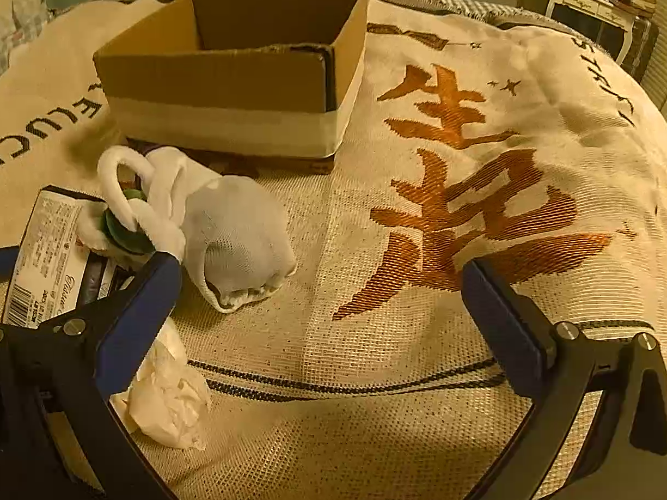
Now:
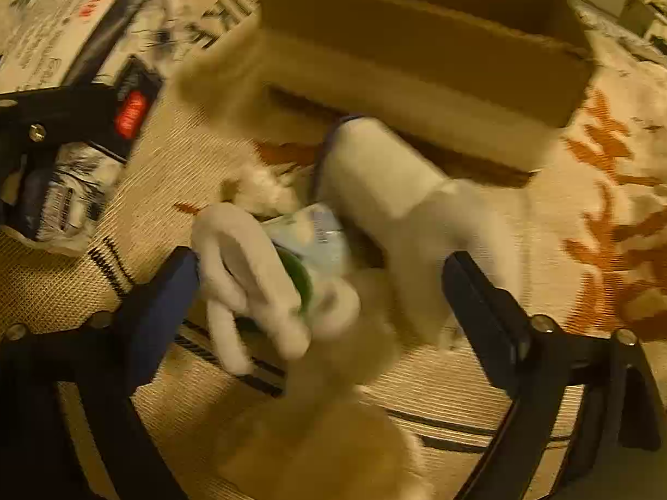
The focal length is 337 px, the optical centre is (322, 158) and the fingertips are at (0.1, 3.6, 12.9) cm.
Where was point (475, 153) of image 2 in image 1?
[268, 153]
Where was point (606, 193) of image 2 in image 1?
[435, 159]
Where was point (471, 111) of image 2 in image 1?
[246, 120]
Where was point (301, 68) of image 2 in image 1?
[134, 119]
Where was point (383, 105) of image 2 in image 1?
[187, 133]
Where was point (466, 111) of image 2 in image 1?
[243, 121]
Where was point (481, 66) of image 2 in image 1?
[234, 85]
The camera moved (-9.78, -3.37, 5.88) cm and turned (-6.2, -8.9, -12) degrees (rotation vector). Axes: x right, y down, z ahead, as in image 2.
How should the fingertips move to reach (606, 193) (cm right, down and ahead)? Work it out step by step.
Match in image 1: (435, 159)
Lens distortion: too large to triangulate
Estimated depth ≈ 20.4 cm
Right of the camera ≈ 23.7 cm
Down from the camera ≈ 2.9 cm
Offset = (right, down, depth) - fingertips = (23.7, 2.9, 20.4) - (0.1, 3.6, 12.9) = (23.6, -0.7, 7.5) cm
Would closing now pinch that exact spot? no
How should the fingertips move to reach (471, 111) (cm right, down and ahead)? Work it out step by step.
Match in image 1: (246, 120)
Lens distortion: too large to triangulate
Estimated depth ≈ 18.5 cm
Right of the camera ≈ 8.9 cm
Down from the camera ≈ -2.8 cm
Offset = (right, down, depth) - fingertips = (8.9, -2.8, 18.5) - (0.1, 3.6, 12.9) = (8.8, -6.4, 5.6) cm
Would closing now pinch that exact spot? no
